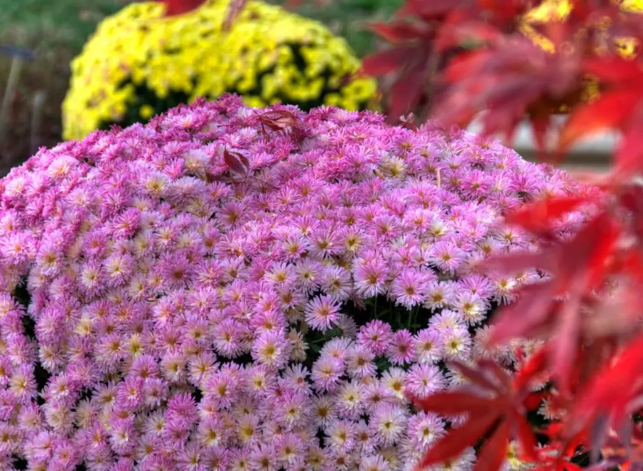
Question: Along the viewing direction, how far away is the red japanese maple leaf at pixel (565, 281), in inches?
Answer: 19.8 in.

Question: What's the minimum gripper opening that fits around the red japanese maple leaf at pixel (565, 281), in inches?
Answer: 3.1 in.

